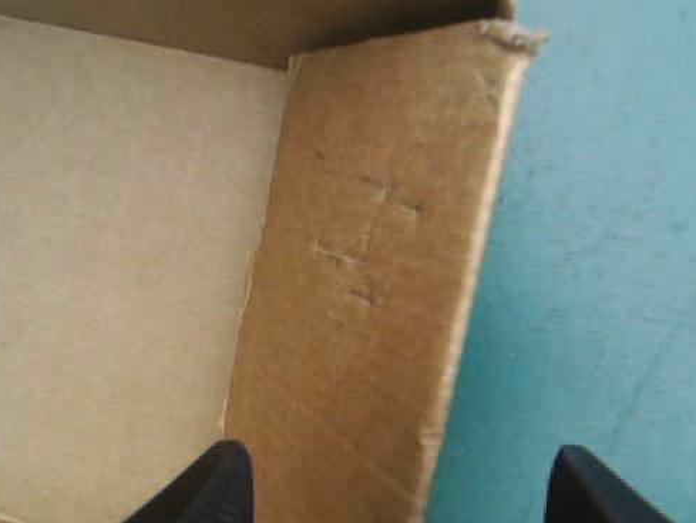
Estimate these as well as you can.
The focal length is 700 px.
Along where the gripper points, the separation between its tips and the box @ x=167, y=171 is 5 inches.
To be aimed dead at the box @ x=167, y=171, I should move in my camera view up.
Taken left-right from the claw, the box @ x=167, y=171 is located 3 inches left.
